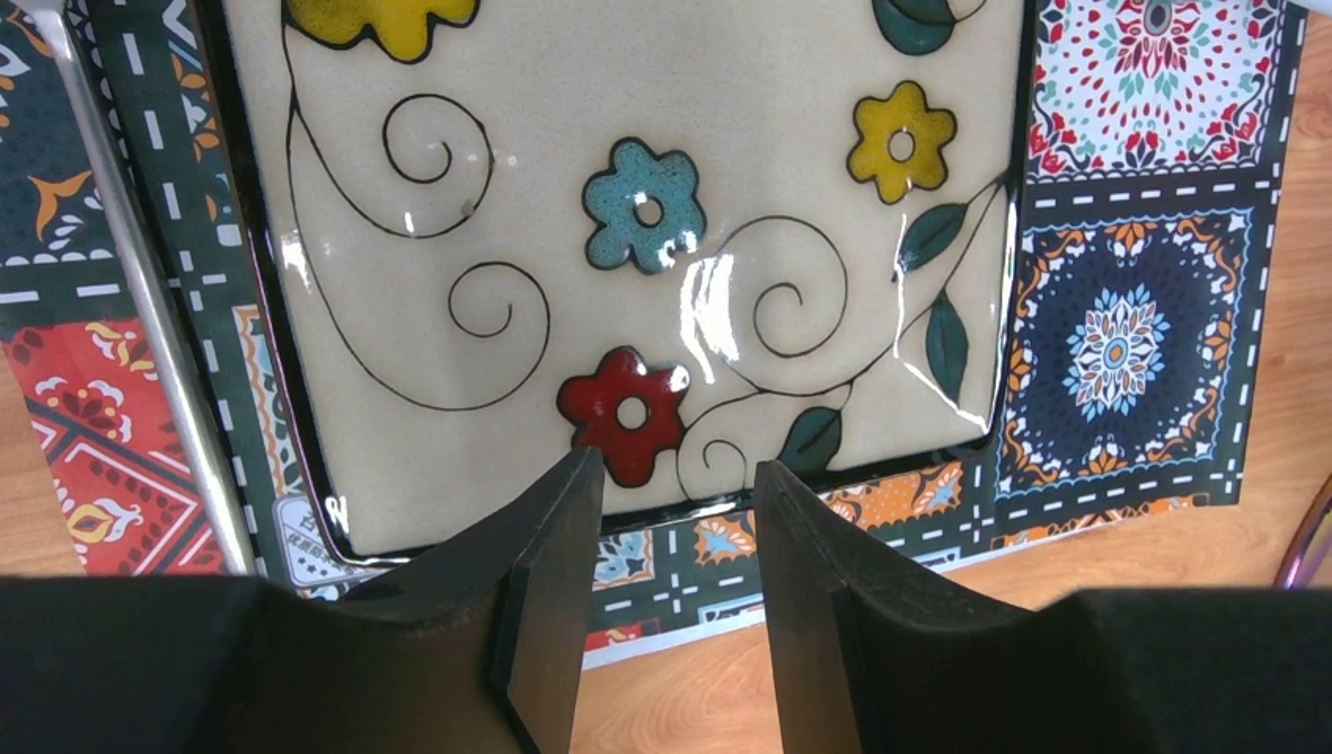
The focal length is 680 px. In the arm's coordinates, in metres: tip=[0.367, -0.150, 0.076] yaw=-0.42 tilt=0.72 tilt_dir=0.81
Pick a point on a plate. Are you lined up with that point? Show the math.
Plate: pixel (630, 219)
Going straight down, the gripper lands at: (627, 413)
Gap right in the picture ≈ 0.001 m
Gap up in the picture ≈ 0.054 m
Picture right, in the arm's axes = (cos(yaw), sin(yaw)) = (cos(-0.42), sin(-0.42)) = (0.913, -0.408)
Picture up, in the arm's axes = (-sin(yaw), cos(yaw)) = (0.408, 0.913)
Move = gap right × picture right + gap up × picture up = 0.001 × (0.913, -0.408) + 0.054 × (0.408, 0.913) = (0.023, 0.049) m
New position = tip + move = (0.367, -0.150) + (0.023, 0.049) = (0.390, -0.101) m
Length of the move = √(0.023² + 0.049²) = 0.054 m
Lined up (within 0.02 m)? 0.054 ≥ 0.02, so no
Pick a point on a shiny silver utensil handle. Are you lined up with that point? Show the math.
Shiny silver utensil handle: pixel (178, 373)
Going straight down, the gripper lands at: (627, 413)
Gap right in the picture ≈ -0.114 m
Gap up in the picture ≈ 0.015 m
Picture right, in the arm's axes = (cos(yaw), sin(yaw)) = (cos(-0.42), sin(-0.42)) = (0.913, -0.408)
Picture up, in the arm's axes = (-sin(yaw), cos(yaw)) = (0.408, 0.913)
Move = gap right × picture right + gap up × picture up = -0.114 × (0.913, -0.408) + 0.015 × (0.408, 0.913) = (-0.098, 0.060) m
New position = tip + move = (0.367, -0.150) + (-0.098, 0.060) = (0.269, -0.090) m
Length of the move = √((-0.098)² + 0.060²) = 0.115 m
Lined up (within 0.02 m)? 0.115 ≥ 0.02, so no
